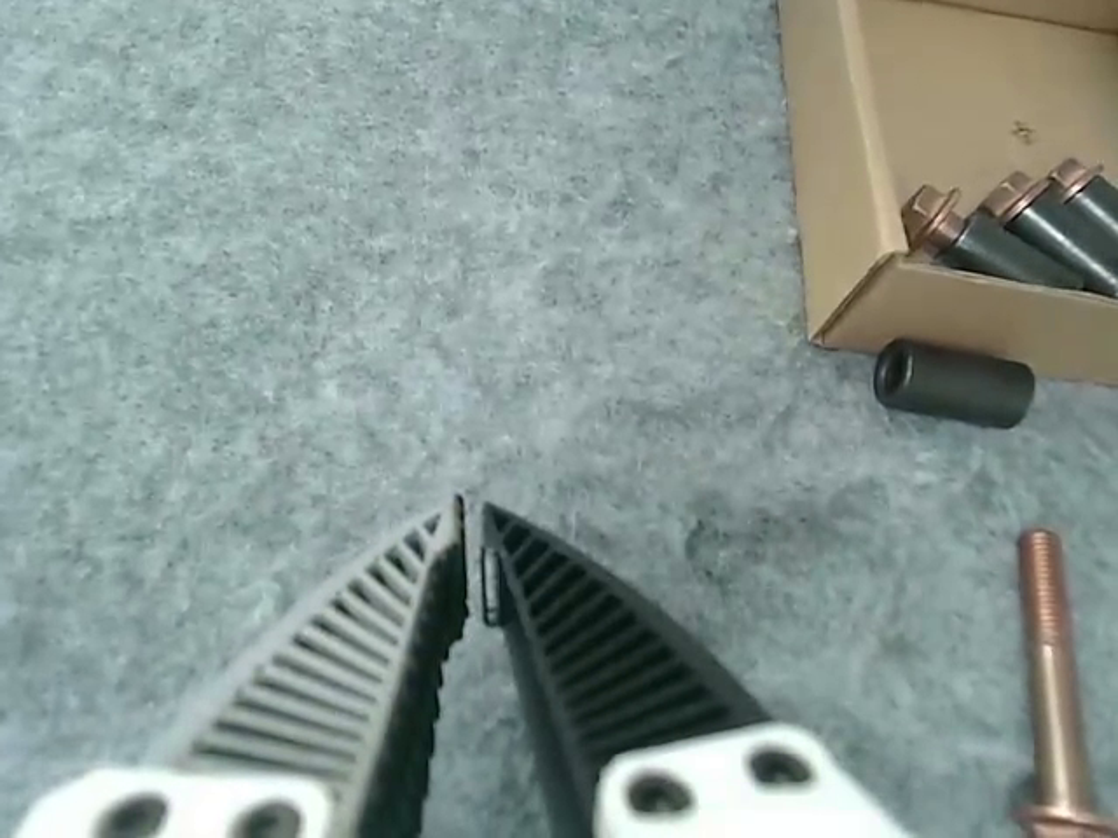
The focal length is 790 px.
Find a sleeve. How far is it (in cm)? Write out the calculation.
Position in the image: (952, 386)
Edge pixels: (946, 418), (960, 349)
Apparent size = sqrt((960 - 946)^2 + (418 - 349)^2) = 70 px
Real size: about 1.7 cm
Distance = focal length * real size / apparent size = 790 * 1.7 / 70 = 19.2 cm
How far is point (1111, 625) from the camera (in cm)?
17.8
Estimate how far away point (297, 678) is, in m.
0.09
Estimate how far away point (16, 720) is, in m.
0.15
